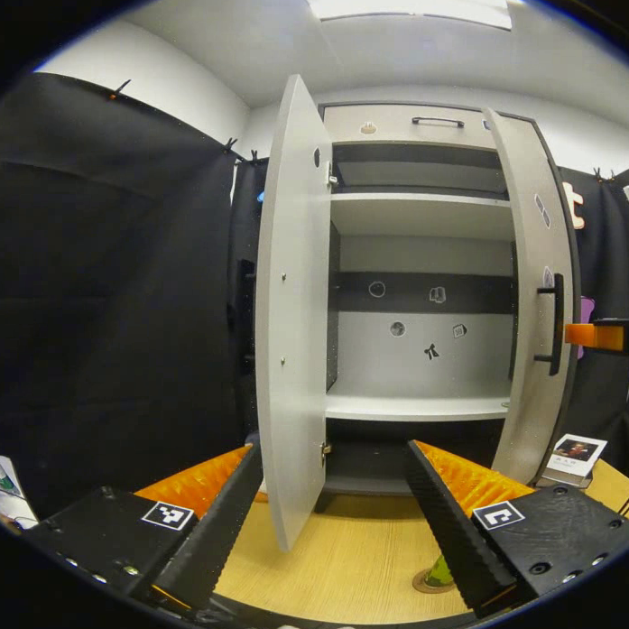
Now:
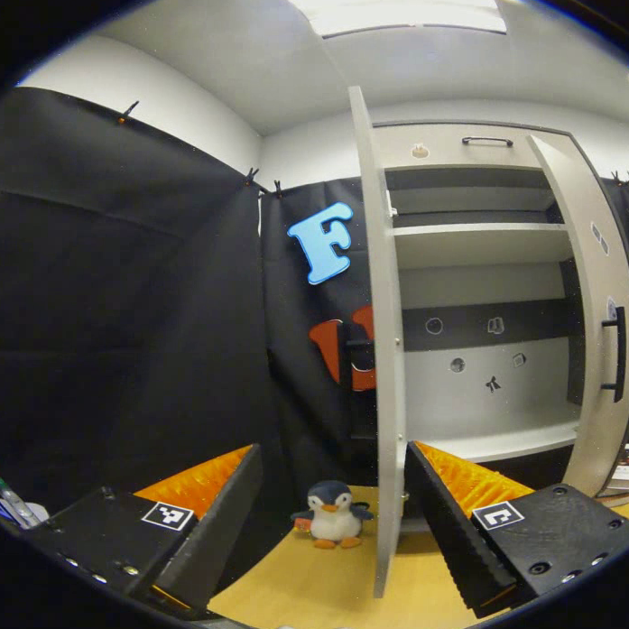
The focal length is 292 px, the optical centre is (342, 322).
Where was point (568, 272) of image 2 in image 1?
[513, 246]
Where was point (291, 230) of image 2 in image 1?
[261, 195]
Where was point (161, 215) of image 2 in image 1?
[141, 179]
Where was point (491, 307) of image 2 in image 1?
[436, 277]
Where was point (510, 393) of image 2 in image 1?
[448, 362]
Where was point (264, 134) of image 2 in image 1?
[253, 107]
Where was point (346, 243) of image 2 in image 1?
hidden
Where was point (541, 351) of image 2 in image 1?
[483, 325]
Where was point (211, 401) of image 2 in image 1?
[171, 351]
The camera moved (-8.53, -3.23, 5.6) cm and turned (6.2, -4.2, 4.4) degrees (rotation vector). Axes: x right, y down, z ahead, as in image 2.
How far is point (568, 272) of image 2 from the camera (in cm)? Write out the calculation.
In image 1: (513, 246)
Lens distortion: too large to triangulate
Depth by eye ≈ 57.7 cm
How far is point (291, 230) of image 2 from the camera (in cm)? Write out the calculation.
In image 1: (261, 195)
Lens distortion: too large to triangulate
Depth by eye ≈ 114.2 cm
